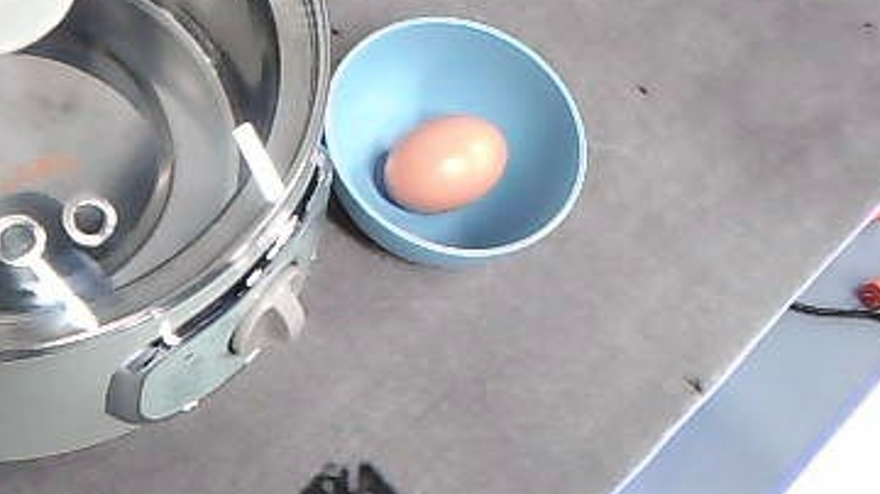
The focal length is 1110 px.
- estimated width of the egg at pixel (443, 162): 54 millimeters
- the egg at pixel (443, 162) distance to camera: 495 millimeters
